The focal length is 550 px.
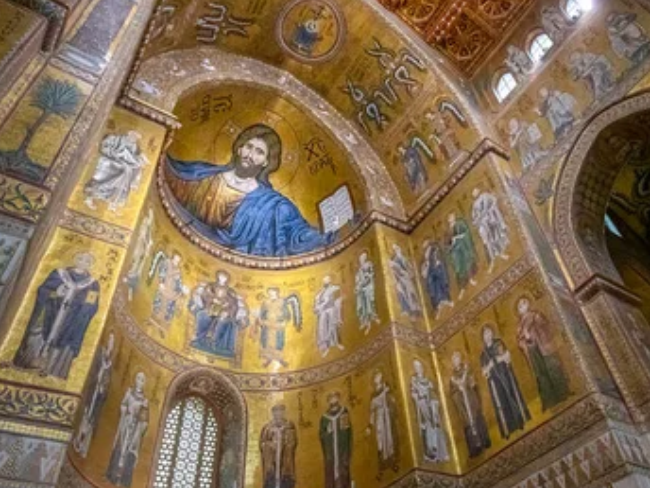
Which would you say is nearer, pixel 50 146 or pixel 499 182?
pixel 50 146

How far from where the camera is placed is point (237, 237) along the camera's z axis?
480 inches

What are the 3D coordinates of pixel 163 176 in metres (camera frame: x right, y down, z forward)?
(-3.28, -1.38, 11.19)

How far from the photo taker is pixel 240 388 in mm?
10042

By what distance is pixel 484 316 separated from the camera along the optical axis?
9.33 m

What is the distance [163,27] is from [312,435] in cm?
830

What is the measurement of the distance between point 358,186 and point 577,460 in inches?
286

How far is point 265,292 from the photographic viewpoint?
38.4 ft

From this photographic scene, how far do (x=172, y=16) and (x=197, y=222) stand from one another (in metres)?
4.28

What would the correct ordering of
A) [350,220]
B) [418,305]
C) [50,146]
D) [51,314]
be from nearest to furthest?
[50,146], [51,314], [418,305], [350,220]

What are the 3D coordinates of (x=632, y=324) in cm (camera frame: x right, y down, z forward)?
(446, 114, 821)

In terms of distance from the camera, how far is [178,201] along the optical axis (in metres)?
11.6

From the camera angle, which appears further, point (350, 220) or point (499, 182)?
point (350, 220)

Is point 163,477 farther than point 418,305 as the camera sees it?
No

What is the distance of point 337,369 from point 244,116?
6459 mm

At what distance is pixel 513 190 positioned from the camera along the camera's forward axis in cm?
1008

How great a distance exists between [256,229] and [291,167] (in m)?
2.15

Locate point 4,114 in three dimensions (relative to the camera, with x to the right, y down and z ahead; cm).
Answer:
(-294, -120, 501)

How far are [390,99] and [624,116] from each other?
17.3 ft

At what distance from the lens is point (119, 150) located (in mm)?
8627

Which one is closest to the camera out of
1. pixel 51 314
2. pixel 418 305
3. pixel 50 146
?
pixel 50 146

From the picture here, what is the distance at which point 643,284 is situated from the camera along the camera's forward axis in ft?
41.6

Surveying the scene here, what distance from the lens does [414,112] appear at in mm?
12327
